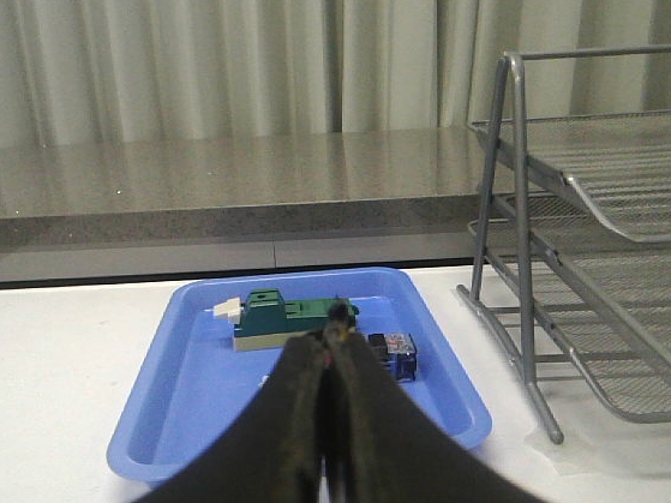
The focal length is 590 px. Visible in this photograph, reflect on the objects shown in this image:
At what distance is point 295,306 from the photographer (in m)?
0.588

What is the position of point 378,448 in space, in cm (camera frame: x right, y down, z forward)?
(0.6, 2.5, 7.6)

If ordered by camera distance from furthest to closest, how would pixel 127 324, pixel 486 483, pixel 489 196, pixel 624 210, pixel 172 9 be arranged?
pixel 172 9 > pixel 127 324 > pixel 489 196 > pixel 624 210 > pixel 486 483

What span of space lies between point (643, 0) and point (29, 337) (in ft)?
4.257

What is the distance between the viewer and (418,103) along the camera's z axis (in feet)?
4.236

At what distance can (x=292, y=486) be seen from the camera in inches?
2.73

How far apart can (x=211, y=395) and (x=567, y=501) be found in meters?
0.280

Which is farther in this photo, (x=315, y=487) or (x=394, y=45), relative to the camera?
(x=394, y=45)

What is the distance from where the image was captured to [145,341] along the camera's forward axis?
60.5 cm

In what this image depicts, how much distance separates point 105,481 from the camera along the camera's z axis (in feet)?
1.352

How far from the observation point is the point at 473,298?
0.628 m

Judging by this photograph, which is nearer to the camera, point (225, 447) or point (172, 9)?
point (225, 447)

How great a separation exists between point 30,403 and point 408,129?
988 millimetres

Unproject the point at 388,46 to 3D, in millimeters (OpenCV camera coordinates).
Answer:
(113, -438, 1253)

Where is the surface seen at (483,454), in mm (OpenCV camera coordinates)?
(104, 143, 425)

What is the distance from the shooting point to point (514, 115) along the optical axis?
0.460 meters

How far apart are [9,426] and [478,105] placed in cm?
110.9

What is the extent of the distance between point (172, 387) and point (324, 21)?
94.3 cm

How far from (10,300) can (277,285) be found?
335mm

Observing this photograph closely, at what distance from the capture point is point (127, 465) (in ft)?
1.246

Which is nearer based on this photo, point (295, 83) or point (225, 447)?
point (225, 447)

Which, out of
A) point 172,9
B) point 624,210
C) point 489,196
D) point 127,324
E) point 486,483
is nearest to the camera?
point 486,483

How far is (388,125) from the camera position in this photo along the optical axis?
1.308m
